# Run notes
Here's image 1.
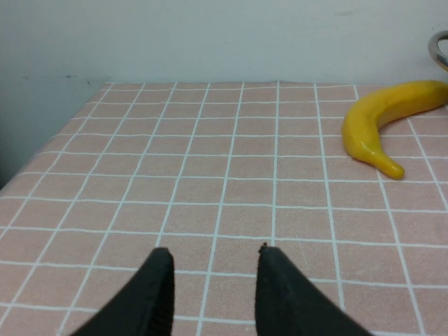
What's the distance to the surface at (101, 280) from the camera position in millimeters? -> 314
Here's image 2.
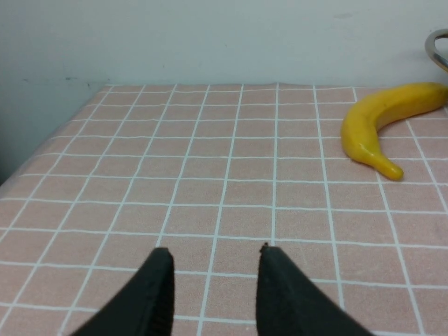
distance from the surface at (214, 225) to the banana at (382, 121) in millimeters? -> 224
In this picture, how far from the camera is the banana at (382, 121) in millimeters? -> 457
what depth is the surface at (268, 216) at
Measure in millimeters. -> 369
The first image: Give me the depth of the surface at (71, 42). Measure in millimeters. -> 591
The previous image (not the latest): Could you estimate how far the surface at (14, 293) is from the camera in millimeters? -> 307
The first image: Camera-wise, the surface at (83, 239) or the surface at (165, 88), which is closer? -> surface at (83, 239)
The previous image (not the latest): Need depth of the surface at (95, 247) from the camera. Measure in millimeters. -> 343
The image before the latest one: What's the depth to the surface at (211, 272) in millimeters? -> 317
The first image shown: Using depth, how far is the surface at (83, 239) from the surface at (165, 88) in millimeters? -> 296
